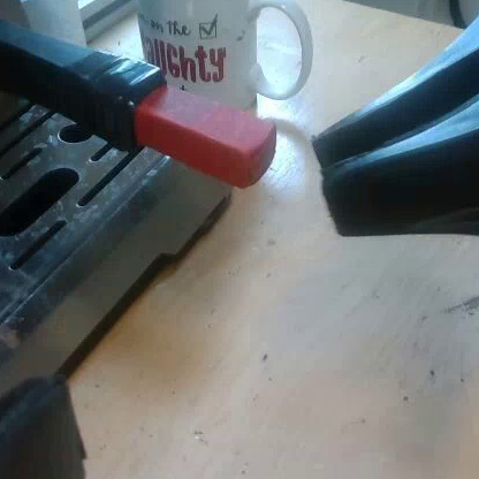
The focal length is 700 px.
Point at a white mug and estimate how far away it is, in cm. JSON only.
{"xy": [195, 33], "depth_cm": 45.3}
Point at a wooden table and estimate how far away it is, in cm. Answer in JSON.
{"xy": [379, 344], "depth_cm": 36.4}
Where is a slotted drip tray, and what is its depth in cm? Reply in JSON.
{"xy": [22, 229], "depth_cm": 34.8}
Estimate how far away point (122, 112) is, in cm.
24.8
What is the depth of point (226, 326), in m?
0.369
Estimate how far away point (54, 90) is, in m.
0.259
